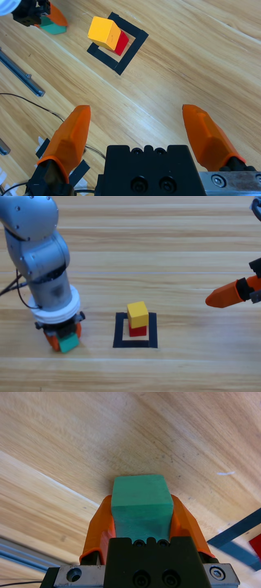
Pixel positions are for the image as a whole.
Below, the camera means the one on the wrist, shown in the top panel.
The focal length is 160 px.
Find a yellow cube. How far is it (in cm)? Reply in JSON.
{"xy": [104, 33], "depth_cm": 26.5}
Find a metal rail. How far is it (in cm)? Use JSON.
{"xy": [20, 73], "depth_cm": 39.9}
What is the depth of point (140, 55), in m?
0.330
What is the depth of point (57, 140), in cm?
9.5
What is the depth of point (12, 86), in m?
0.425
